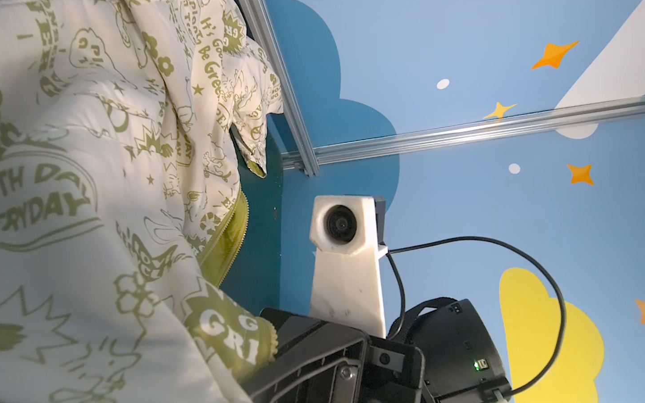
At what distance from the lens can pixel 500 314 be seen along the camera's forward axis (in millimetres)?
664

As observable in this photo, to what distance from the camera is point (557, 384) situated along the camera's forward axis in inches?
23.71

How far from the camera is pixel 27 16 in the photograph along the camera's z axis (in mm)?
161

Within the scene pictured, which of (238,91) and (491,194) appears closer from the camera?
(238,91)

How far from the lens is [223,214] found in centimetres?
36.3

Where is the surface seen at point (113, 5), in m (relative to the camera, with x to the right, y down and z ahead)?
(-0.149, -0.129, 0.220)

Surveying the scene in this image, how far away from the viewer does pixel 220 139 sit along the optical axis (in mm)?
346

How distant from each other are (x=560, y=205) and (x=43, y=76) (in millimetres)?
888

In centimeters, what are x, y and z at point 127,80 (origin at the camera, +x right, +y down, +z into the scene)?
(-13.7, -7.8, 21.0)

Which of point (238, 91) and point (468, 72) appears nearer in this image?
point (238, 91)

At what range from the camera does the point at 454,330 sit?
217 millimetres

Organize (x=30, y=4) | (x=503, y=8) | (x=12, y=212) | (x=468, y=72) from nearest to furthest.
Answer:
(x=12, y=212) → (x=30, y=4) → (x=503, y=8) → (x=468, y=72)

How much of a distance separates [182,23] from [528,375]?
2.646 ft

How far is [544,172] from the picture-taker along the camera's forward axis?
75.6 cm

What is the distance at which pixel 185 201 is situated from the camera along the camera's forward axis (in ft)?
1.027

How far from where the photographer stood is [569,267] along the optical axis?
676mm

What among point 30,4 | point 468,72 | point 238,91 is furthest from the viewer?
point 468,72

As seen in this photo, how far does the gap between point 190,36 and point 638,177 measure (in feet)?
2.990

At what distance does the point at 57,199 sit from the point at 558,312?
833mm

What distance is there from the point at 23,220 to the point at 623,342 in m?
0.899

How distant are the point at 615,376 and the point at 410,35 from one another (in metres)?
0.720

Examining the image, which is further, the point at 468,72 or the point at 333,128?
the point at 333,128

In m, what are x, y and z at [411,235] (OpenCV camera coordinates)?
(0.216, 0.085, 0.759)
